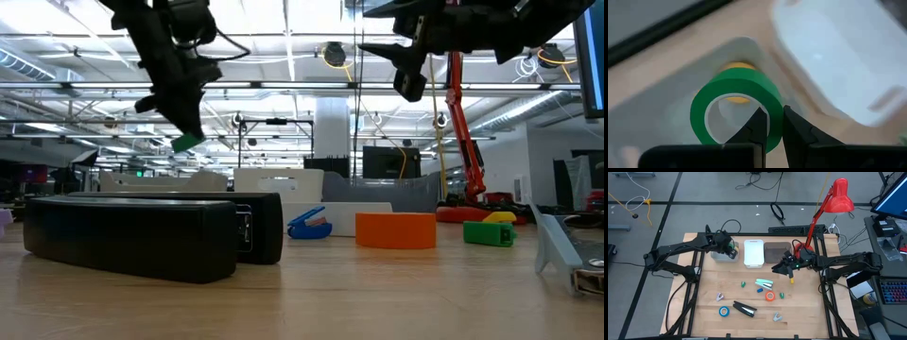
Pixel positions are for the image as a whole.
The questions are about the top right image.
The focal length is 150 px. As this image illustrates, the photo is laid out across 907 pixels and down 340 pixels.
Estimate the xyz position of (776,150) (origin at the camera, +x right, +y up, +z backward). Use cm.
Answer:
(2.8, -10.0, -23.4)

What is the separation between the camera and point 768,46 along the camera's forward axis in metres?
0.266

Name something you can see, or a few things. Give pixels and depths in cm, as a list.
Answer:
- green tape [736, 108]: 22.5 cm

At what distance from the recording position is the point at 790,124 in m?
0.081

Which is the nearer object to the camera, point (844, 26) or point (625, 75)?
point (625, 75)

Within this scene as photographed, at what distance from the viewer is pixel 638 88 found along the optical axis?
0.773 ft

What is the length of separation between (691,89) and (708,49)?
7.2cm

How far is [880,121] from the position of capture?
17.4 centimetres

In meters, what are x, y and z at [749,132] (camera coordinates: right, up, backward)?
(-0.004, -0.021, -0.068)

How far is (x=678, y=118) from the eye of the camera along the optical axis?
0.753ft

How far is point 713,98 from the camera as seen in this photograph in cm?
9.5

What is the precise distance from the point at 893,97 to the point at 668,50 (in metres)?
0.338

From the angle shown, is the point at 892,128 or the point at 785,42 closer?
the point at 785,42

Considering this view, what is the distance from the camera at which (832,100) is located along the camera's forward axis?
0.197m

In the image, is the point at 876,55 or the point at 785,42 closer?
the point at 785,42

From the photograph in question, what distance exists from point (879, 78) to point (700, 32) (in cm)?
31.8

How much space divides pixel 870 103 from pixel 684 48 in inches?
12.19

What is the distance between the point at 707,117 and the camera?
0.098 meters
